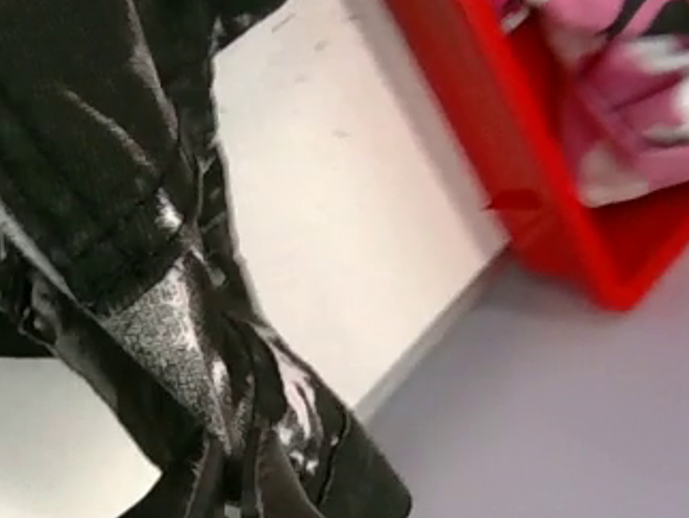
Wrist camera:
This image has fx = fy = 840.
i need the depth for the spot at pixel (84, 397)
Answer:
That's 38.3 cm.
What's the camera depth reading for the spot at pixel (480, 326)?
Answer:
I'd say 53.5 cm.
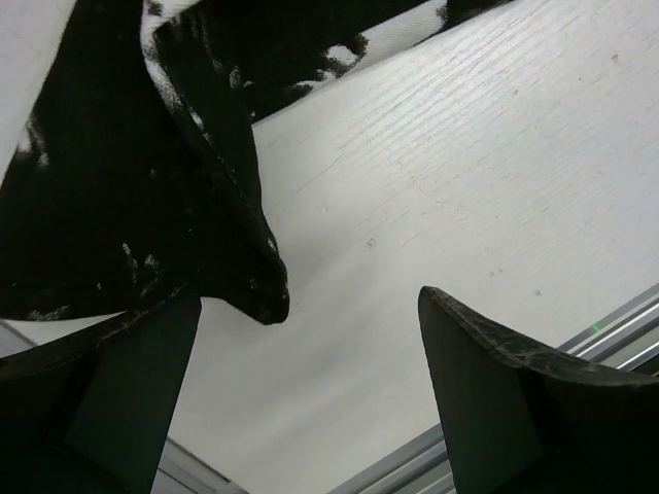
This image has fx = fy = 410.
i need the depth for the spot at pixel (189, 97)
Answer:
That's 15.4 cm.
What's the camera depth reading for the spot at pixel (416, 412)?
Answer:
I'd say 24.9 cm.
